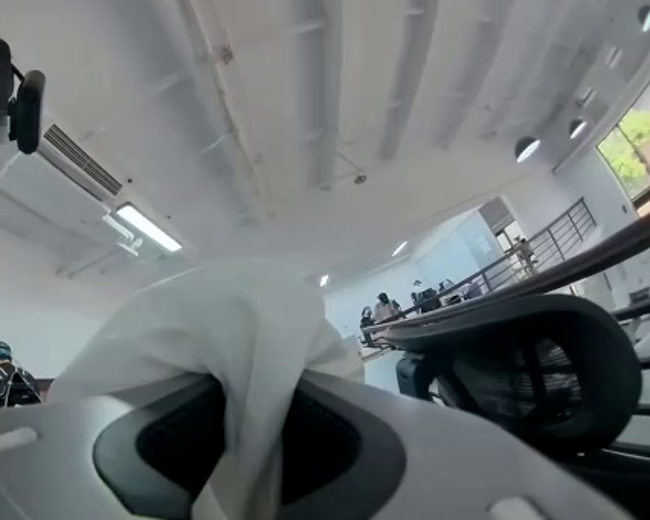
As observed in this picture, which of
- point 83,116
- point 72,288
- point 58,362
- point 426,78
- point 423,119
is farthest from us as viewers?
point 423,119

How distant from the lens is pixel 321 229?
4.206 metres

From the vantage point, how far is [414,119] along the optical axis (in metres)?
3.717

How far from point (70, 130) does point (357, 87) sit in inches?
131.02

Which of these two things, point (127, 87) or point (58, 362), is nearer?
point (127, 87)

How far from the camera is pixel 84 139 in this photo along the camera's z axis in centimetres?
123.8

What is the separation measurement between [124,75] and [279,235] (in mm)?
3264

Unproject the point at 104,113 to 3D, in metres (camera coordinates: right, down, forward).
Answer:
(-1.862, -1.365, 1.224)

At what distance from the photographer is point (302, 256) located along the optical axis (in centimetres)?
408.0

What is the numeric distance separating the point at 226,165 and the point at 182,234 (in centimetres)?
145.4

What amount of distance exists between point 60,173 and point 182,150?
1354 millimetres

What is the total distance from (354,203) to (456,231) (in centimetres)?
360.6

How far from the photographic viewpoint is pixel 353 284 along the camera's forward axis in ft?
21.971

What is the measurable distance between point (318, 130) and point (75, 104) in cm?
288.7

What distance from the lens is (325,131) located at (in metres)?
3.102

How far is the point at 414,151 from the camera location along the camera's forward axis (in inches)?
178.73

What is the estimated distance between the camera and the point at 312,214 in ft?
13.857

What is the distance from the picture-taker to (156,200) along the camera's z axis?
2.408 meters

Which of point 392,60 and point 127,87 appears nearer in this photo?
point 127,87

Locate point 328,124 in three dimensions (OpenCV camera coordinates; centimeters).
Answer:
(12.9, -186.2, 297.9)

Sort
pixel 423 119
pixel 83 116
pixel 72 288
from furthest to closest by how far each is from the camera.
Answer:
pixel 423 119
pixel 72 288
pixel 83 116

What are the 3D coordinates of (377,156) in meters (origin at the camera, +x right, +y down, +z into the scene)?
(1.058, -1.936, 4.287)

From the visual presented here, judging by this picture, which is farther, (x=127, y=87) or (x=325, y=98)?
(x=325, y=98)
